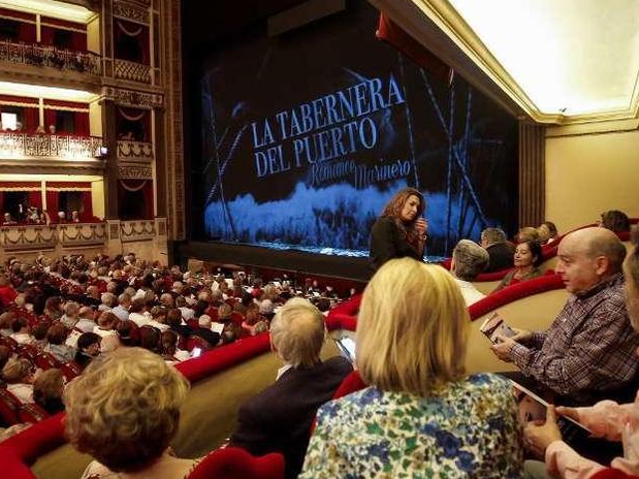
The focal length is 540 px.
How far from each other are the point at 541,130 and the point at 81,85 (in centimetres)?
1122

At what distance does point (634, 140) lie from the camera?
270 inches

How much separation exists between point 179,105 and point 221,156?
1998 mm

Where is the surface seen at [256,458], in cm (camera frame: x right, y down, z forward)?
(-13, 46, 114)

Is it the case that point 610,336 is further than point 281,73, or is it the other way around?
point 281,73

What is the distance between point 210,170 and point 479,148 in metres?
8.72

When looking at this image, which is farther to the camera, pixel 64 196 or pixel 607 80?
pixel 64 196

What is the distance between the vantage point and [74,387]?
1.17 m

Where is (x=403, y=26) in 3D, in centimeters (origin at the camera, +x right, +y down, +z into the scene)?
(44, -114, 297)

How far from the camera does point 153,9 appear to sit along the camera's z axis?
15.0 metres

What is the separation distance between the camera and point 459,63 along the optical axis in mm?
3894

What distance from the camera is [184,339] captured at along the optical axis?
413 centimetres

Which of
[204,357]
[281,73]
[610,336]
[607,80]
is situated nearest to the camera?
[610,336]

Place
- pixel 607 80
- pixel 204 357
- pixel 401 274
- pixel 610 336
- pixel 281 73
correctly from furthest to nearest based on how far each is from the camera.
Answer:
pixel 281 73 > pixel 607 80 > pixel 204 357 > pixel 610 336 > pixel 401 274

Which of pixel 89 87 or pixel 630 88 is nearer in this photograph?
pixel 630 88

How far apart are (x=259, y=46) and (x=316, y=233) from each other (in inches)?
203

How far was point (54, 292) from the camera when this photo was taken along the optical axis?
611 cm

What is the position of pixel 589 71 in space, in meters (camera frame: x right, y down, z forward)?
(2.49, -1.56, 5.32)

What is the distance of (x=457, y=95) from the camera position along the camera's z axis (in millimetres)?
9885

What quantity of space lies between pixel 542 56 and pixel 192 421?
422 centimetres

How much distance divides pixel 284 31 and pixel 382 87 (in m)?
3.31

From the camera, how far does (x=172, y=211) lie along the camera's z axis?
50.6 ft

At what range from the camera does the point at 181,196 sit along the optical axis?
15.7 m
